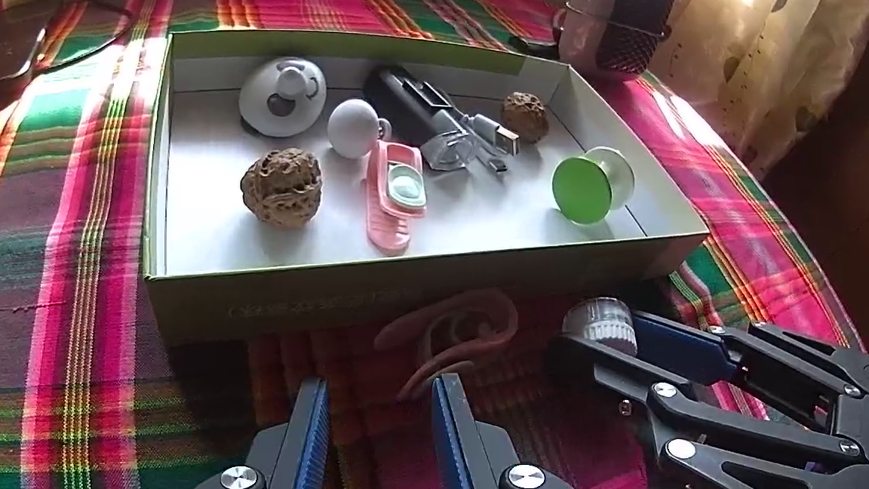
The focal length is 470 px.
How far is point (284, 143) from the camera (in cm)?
20.0
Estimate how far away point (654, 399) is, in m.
0.11
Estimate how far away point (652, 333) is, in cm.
15.2
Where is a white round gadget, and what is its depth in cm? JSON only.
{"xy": [284, 96], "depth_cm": 19.3}
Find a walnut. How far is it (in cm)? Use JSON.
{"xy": [280, 188], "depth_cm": 15.1}
